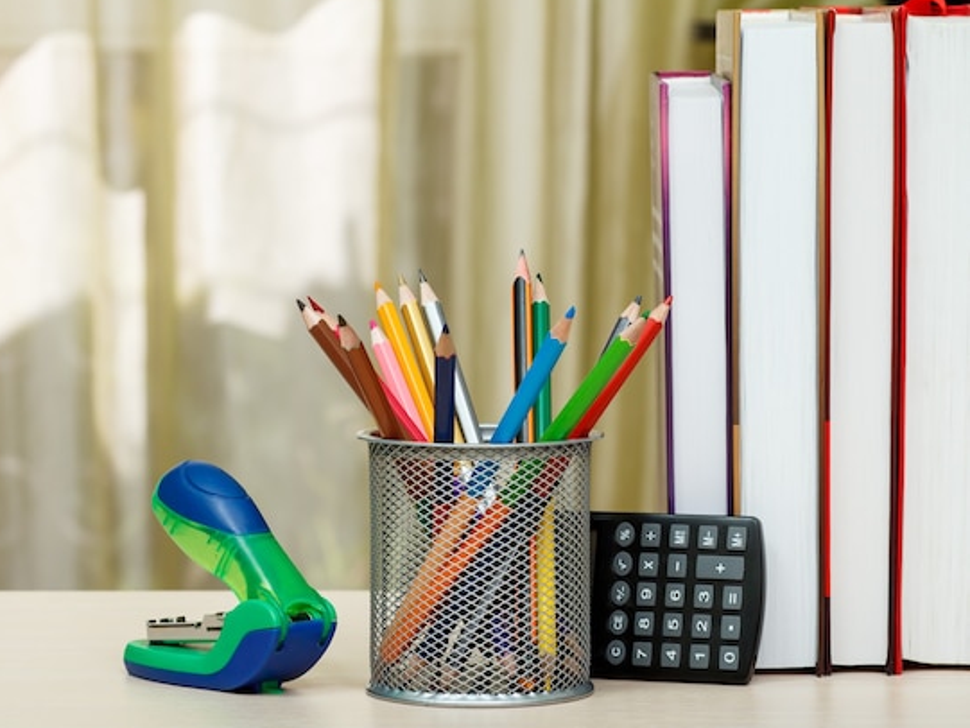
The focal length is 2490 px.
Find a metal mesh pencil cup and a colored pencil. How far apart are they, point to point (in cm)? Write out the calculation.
Metal mesh pencil cup: at (481, 572), depth: about 95.6 cm
Colored pencil: at (522, 334), depth: about 99.8 cm
Gap across the image: about 9.4 cm
Depth gap = 99.8 - 95.6 = 4.2 cm
Straight-line distance = sqrt(gap across the image^2 + depth gap^2) = sqrt(9.4^2 + 4.2^2) = 10.3 cm
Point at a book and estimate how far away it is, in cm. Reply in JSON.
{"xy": [780, 311], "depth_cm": 100.9}
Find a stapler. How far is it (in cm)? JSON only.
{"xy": [251, 574], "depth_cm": 99.1}
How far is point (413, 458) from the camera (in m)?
0.96
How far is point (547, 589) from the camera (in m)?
0.96
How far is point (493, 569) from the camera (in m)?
0.96
